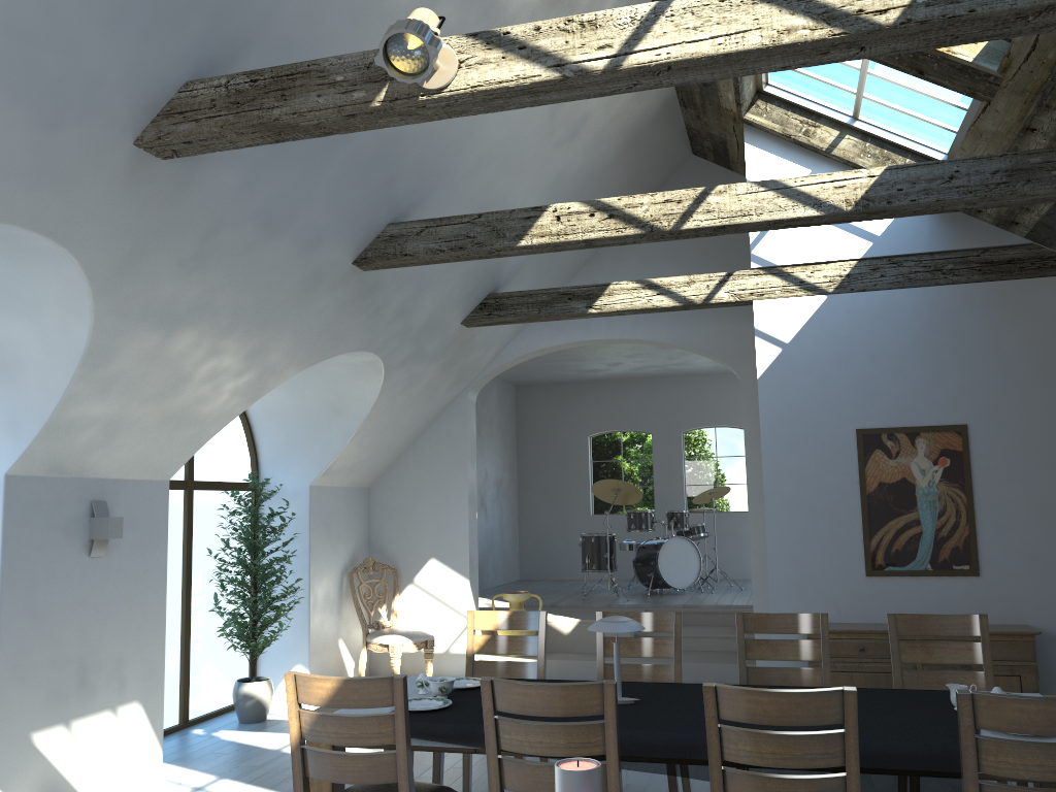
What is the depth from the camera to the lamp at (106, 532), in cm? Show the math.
Edge pixels: (103, 500), (101, 557)
Real size parallel to the image plane ≈ 33.3 cm
Size in pixels = √((103 - 101)² + (557 - 500)²) = 57 px
Focal length ≈ 910 px
Distance from the camera = focal length · real size / size in pixels = 910 · 33.3 / 57 = 531.6 cm
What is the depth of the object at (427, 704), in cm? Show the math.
Edge pixels: (408, 704), (451, 703)
Real size parallel to the image plane ≈ 18.6 cm
Size in pixels = √((451 - 408)² + (704 - 703)²) = 43 px
Distance from the camera = focal length · real size / size in pixels = 910 · 18.6 / 43 = 393.6 cm
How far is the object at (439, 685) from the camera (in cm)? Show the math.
Edge pixels: (422, 685), (454, 687)
Real size parallel to the image plane ≈ 14.0 cm
Size in pixels = √((454 - 422)² + (687 - 685)²) = 32 px
Distance from the camera = focal length · real size / size in pixels = 910 · 14.0 / 32 = 398.1 cm
